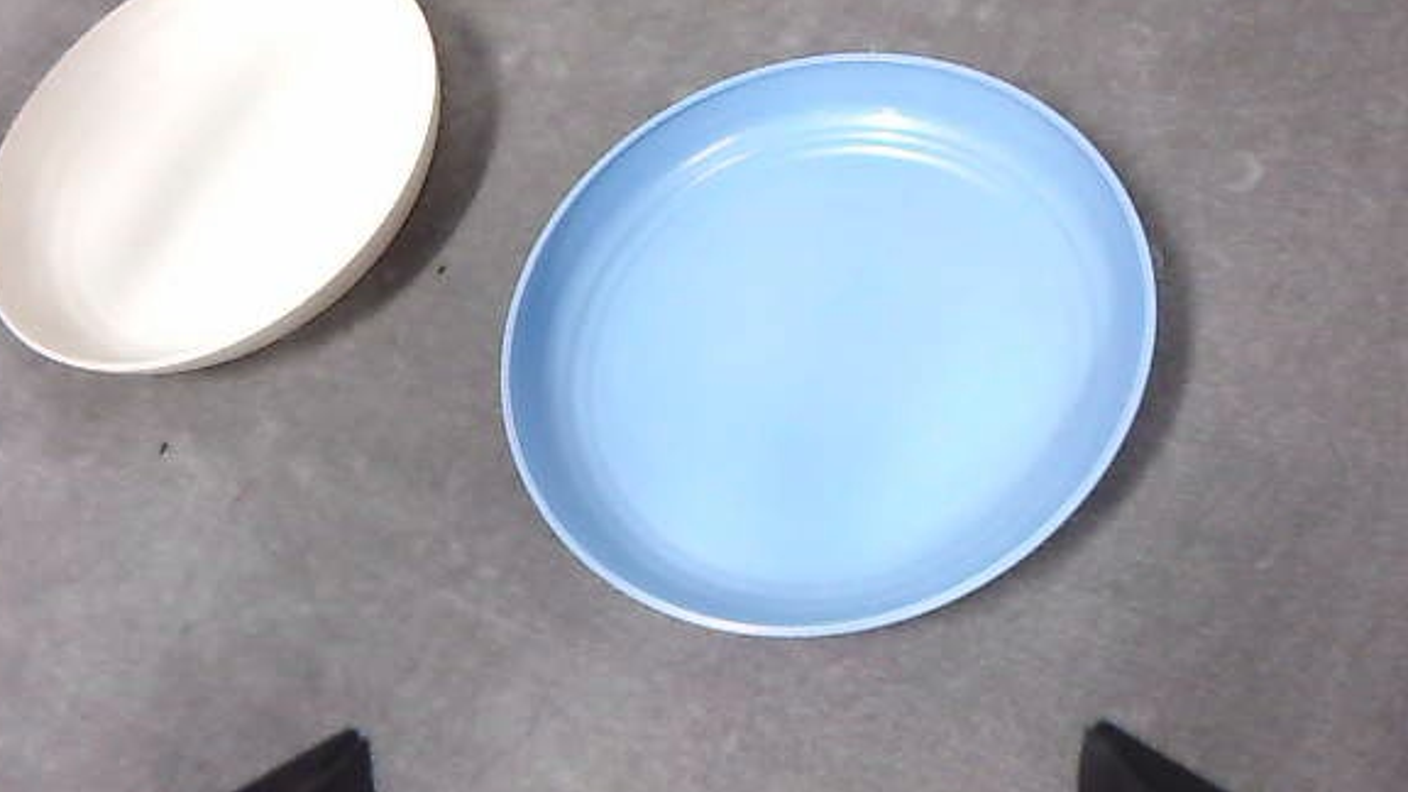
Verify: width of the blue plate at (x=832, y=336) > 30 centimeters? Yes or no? No
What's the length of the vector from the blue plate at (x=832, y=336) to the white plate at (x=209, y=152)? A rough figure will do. 28 centimeters
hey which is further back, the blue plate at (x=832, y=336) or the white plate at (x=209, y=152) The white plate
